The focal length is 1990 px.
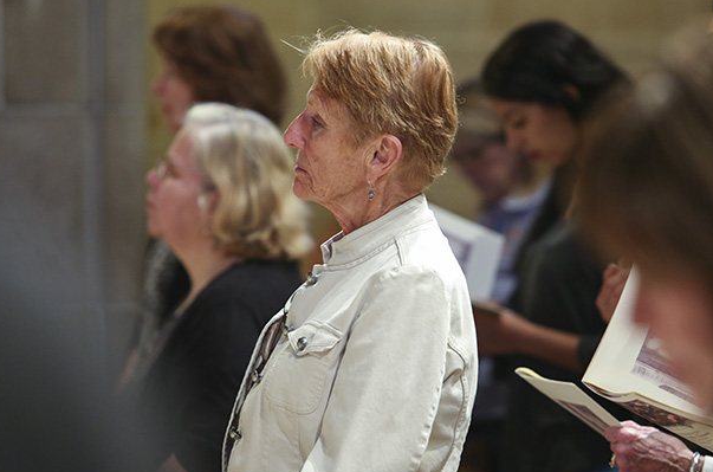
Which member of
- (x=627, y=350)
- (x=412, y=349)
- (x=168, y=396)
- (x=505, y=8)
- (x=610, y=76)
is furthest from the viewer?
(x=505, y=8)

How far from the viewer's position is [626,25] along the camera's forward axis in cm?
935

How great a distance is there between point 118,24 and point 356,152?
21.2 feet

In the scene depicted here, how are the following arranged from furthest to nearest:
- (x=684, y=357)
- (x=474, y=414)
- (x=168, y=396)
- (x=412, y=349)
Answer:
1. (x=474, y=414)
2. (x=168, y=396)
3. (x=412, y=349)
4. (x=684, y=357)

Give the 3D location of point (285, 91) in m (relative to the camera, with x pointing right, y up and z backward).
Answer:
(-0.28, 0.57, -7.84)

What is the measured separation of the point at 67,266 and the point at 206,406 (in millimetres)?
4339

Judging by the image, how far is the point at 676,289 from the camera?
1771mm

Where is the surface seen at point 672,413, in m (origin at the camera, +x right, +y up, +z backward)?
(0.57, -0.32, -3.56)

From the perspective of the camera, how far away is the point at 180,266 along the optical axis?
6799mm

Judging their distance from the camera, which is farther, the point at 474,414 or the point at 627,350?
the point at 474,414

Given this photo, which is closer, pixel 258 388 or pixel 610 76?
pixel 258 388

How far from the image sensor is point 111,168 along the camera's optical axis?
32.1ft

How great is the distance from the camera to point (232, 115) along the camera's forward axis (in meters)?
6.20

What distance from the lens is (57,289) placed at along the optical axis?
2.05 metres

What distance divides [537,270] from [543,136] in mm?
582

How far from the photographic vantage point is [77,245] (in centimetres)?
975

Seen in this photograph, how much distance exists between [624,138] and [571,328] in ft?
13.4

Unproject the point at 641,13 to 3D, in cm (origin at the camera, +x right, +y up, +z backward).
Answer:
(134, 104, -935)

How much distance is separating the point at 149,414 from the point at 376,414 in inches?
59.6

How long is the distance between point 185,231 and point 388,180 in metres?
2.53

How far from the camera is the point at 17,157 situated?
30.9 ft

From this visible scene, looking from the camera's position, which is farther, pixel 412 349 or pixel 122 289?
pixel 122 289

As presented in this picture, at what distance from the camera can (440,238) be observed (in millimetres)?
3423
